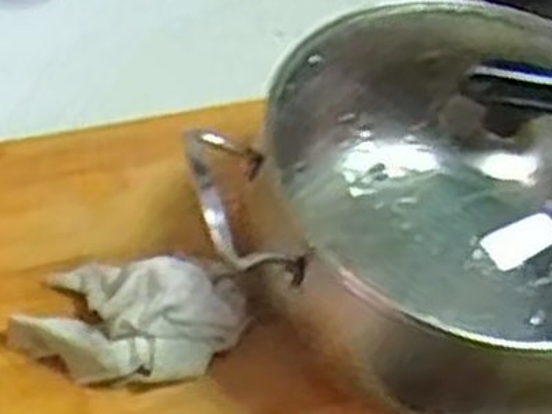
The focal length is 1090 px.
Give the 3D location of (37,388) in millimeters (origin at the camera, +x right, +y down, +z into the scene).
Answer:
(-137, 105, 621)

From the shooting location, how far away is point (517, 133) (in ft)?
1.96

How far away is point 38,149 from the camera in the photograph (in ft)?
2.36

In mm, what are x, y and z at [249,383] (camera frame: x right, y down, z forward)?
(-17, 104, 658)

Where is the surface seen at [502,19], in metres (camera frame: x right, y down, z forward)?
(0.131, -0.112, 0.672)

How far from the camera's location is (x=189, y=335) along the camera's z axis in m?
0.64

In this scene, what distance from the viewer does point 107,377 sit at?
0.62 meters

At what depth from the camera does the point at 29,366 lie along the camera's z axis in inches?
24.81

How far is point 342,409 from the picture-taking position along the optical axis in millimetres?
656

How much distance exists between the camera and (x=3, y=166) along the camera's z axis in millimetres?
710

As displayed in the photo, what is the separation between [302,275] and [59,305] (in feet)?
0.50

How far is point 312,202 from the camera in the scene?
2.098 feet

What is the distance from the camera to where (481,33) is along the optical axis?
67.4 centimetres
